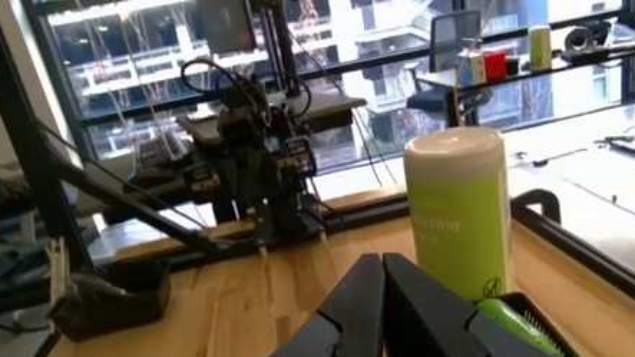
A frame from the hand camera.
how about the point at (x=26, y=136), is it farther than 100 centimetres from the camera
no
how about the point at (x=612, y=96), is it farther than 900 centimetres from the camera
no
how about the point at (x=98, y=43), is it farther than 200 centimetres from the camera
yes
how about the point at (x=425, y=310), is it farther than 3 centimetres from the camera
yes
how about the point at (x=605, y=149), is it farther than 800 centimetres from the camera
no
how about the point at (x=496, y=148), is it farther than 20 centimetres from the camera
yes
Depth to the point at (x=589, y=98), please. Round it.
383 centimetres, roughly.
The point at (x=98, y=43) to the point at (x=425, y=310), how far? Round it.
Just about 405 centimetres.
